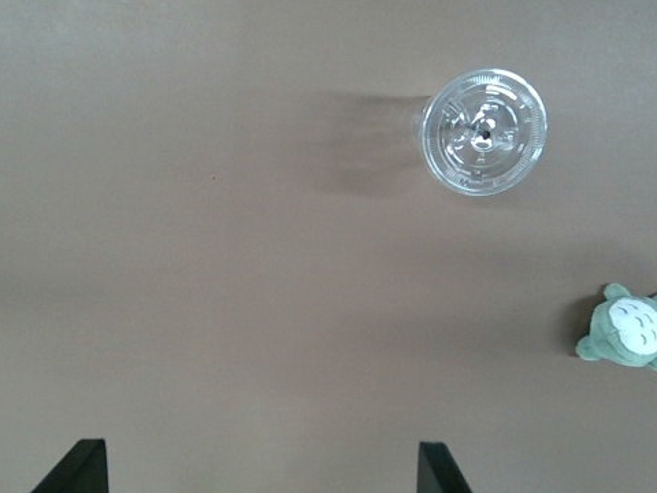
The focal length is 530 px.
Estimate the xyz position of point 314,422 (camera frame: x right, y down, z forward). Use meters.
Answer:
(-0.018, 0.219, 0.653)

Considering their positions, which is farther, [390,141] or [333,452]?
[333,452]

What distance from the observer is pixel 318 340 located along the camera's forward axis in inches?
24.57

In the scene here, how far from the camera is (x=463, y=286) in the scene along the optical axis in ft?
2.023

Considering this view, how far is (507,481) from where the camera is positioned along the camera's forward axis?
0.691 metres

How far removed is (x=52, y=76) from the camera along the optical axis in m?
0.530

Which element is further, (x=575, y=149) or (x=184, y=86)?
(x=575, y=149)

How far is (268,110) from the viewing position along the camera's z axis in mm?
552

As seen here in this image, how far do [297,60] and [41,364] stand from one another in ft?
1.514

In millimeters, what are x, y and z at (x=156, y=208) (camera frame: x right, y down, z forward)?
(-188, -41, 572)

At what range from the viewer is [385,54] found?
545 millimetres

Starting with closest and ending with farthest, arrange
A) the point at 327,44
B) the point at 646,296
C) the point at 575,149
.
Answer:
the point at 327,44 → the point at 575,149 → the point at 646,296

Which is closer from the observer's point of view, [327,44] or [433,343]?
[327,44]

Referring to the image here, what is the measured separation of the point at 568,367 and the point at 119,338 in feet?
1.775

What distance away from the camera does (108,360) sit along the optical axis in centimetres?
61.8

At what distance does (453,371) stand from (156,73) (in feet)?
1.561

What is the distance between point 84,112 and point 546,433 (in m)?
0.664

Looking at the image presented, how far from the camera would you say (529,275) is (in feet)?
2.025

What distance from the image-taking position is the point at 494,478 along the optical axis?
2.258ft

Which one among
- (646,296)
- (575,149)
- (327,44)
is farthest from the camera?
(646,296)

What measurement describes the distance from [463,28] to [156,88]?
12.46 inches

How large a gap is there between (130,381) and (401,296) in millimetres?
341

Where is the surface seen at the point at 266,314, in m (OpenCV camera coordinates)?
(-0.073, 0.079, 0.612)
